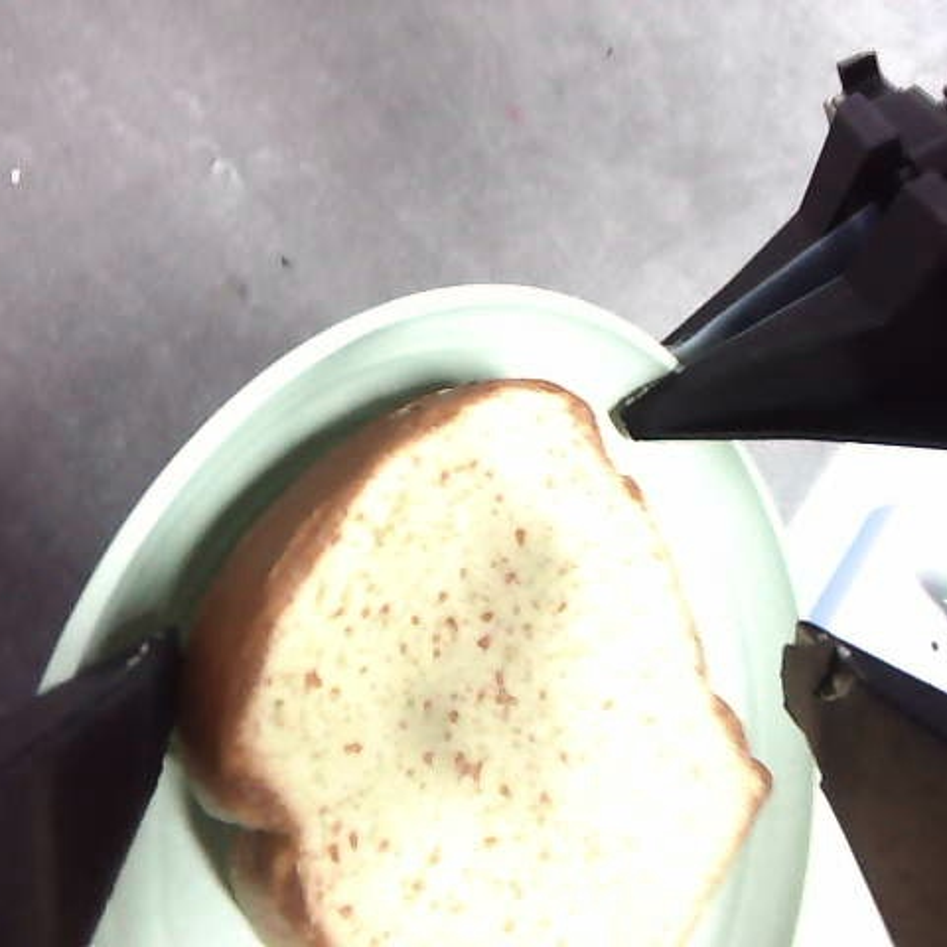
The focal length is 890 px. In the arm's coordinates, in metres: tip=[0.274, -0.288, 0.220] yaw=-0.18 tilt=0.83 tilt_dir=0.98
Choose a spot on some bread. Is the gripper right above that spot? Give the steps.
Bread: pixel (464, 681)
Where the gripper would land: (487, 656)
Error right in the picture ~ -0.006 m
Error up in the picture ~ -0.005 m
Picture right, in the arm's axes = (cos(yaw), sin(yaw)) = (cos(-0.18), sin(-0.18)) = (0.984, -0.179)
Picture up, in the arm's axes = (-sin(yaw), cos(yaw)) = (0.179, 0.984)
Move = error right * picture right + error up * picture up = -0.006 * (0.984, -0.179) + (-0.005) * (0.179, 0.984) = (-0.007, -0.004) m
New position = tip + move = (0.274, -0.288) + (-0.007, -0.004) = (0.267, -0.292) m
Distance to move = sqrt((-0.007)**2 + (-0.004)**2) = 0.008 m
Lined up (within 0.02 m)? 0.008 < 0.02, so yes
